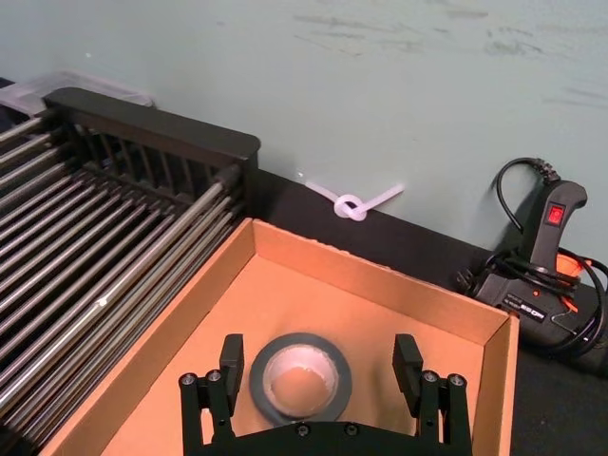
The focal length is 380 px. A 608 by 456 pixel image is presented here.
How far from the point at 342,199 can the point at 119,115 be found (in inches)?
8.14

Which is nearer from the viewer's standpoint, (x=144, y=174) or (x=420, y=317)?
(x=420, y=317)

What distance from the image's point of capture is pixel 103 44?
41.5 cm

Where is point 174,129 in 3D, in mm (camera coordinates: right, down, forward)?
(-105, -83, 298)

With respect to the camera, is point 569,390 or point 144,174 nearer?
point 569,390

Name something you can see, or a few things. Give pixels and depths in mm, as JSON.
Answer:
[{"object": "small dark grey-silver tape roll", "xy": [299, 376], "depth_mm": 245}, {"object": "shallow brown cardboard tray", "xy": [399, 291], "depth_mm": 268}]

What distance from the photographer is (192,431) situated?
135 mm

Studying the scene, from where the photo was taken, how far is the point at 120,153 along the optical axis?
0.358m

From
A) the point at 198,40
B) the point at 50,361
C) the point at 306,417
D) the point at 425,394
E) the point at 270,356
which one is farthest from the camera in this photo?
the point at 198,40

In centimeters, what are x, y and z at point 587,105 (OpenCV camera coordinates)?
(17.1, -7.8, 22.5)

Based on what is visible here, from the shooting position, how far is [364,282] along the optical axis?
27.9 cm

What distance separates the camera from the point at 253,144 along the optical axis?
281mm

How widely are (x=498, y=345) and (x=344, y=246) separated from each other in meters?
0.142

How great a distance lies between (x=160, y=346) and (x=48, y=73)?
18.86 inches

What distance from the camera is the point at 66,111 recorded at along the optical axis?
33.0cm

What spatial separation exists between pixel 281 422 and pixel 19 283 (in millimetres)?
233

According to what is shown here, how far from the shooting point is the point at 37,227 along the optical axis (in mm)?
322

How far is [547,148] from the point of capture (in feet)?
0.823
